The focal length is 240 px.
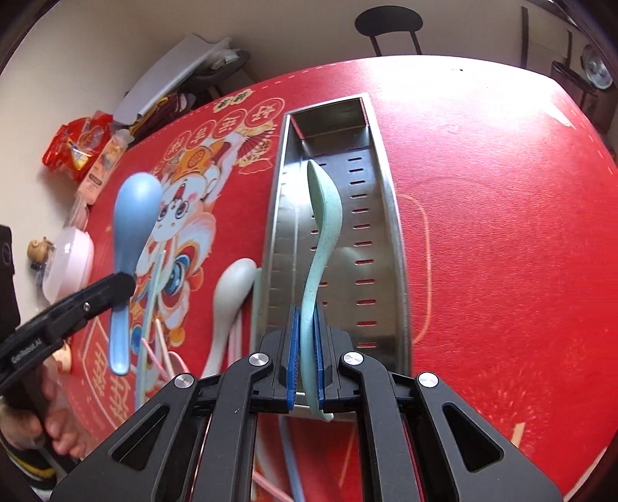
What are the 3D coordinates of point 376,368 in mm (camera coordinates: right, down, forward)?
(24, 38, 72)

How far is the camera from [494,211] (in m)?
0.156

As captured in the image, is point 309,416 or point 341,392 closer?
point 341,392

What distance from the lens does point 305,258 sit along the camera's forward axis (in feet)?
0.665

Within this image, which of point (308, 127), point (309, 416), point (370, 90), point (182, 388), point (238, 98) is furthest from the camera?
point (238, 98)

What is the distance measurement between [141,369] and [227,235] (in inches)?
8.24

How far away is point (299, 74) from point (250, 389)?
486 mm

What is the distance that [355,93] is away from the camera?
0.277 m

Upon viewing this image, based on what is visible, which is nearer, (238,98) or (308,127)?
(308,127)

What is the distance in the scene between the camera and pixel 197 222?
0.279 metres

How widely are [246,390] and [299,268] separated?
0.461 feet

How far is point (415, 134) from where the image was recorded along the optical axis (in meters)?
0.215

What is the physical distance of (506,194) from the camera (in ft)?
0.511

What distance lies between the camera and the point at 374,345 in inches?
6.24

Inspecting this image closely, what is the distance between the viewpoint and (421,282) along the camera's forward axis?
0.163 m

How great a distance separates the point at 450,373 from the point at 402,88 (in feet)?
1.122

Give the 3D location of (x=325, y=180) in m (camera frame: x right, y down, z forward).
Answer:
(0.011, -0.041, 0.124)

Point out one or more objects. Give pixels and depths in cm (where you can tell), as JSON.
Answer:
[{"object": "pink-lidded container", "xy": [70, 263]}, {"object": "steel tray", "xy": [390, 216], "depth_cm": 14.7}, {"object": "red printed mat", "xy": [502, 232], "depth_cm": 14.8}, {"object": "white spoon", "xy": [230, 297], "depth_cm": 20.0}, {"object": "green spoon", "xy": [323, 216], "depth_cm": 12.0}]
